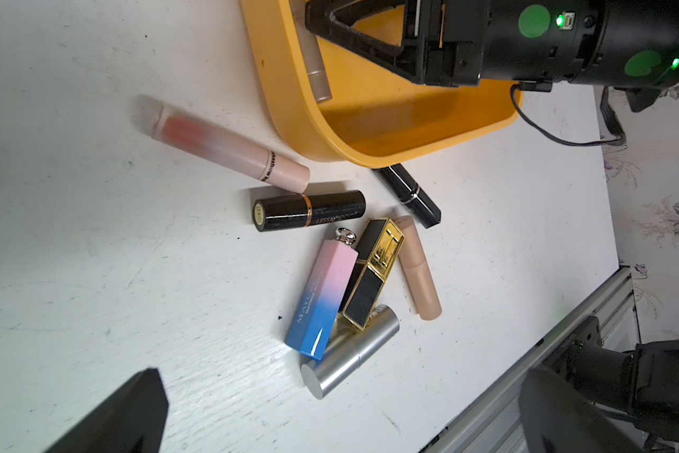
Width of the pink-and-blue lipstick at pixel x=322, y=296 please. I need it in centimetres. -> Around 2.5 centimetres
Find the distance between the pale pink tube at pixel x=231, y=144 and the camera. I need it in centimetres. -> Around 20.3 centimetres
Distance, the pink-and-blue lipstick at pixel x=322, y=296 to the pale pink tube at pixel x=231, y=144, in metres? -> Around 0.103 metres
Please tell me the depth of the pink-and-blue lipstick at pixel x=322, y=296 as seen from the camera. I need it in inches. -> Around 9.0 inches
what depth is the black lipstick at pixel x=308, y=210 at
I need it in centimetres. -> Around 22.8 centimetres
